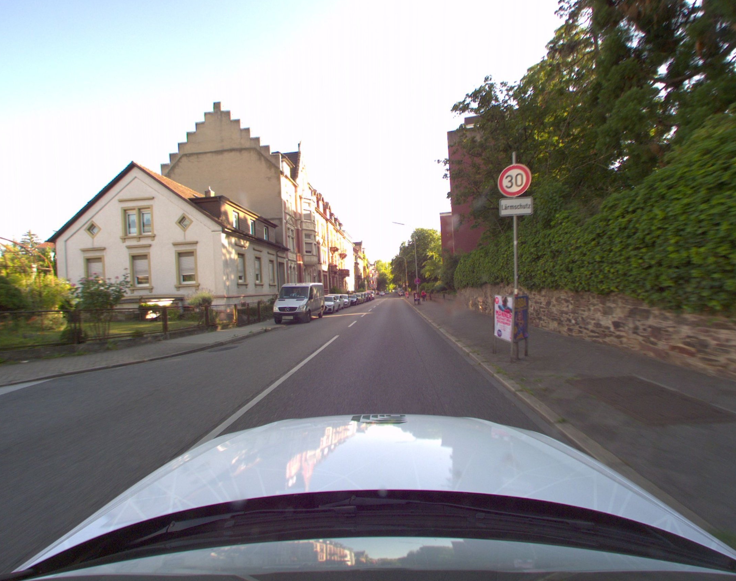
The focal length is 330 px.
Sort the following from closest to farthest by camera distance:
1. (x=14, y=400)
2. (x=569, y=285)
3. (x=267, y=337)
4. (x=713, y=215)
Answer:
(x=713, y=215) < (x=14, y=400) < (x=569, y=285) < (x=267, y=337)

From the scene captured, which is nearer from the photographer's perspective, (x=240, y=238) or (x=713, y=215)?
(x=713, y=215)

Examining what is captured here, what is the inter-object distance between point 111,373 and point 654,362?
10784mm

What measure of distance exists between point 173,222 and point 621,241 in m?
22.6

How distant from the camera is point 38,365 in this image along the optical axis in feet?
27.3

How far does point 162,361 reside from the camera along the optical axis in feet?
30.2

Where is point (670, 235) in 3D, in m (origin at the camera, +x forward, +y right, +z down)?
(4.75, 4.43, -0.79)

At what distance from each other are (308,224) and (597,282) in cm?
3416

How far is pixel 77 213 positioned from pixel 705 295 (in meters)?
28.5

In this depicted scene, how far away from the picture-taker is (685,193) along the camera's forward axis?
4529mm

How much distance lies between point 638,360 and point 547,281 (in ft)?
12.7

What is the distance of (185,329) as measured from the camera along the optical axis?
14195mm

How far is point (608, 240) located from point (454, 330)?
6.23m

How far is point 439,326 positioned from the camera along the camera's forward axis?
13017 millimetres

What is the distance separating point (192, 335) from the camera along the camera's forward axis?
1343 centimetres

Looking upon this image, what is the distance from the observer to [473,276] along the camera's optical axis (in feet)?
58.0

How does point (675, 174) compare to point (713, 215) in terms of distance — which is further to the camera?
point (675, 174)

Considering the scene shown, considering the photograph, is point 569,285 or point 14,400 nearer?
point 14,400

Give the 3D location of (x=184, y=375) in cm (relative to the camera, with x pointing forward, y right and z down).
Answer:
(682, -373, 172)

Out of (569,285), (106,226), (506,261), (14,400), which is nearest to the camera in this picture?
(14,400)

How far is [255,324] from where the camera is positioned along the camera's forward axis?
64.0ft

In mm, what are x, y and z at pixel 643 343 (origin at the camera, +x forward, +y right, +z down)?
(5897, 4985, 945)

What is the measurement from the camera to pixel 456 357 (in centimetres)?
749
